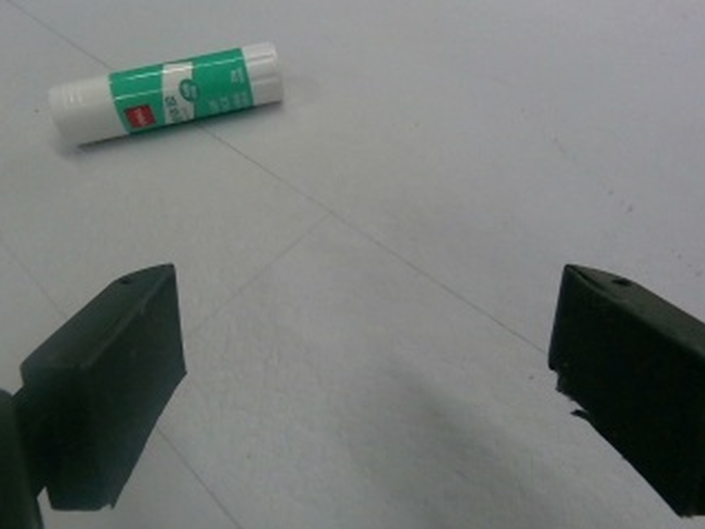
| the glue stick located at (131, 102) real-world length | 9.5 centimeters |
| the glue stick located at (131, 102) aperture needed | 2.4 centimeters |
